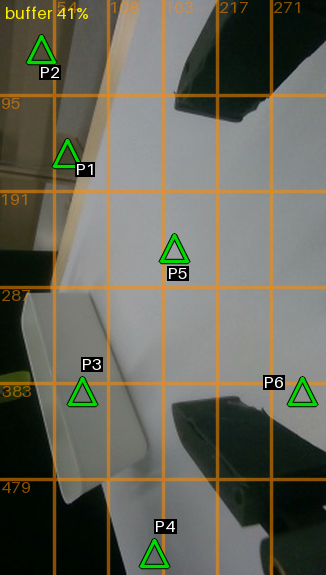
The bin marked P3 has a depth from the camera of 37 centimeters.
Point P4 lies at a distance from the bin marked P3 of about 24 centimeters.
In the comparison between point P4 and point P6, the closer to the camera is point P6.
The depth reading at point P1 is 192 centimeters.
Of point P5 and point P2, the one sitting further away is point P2.
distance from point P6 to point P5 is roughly 17 centimeters
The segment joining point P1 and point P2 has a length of 67 centimeters.
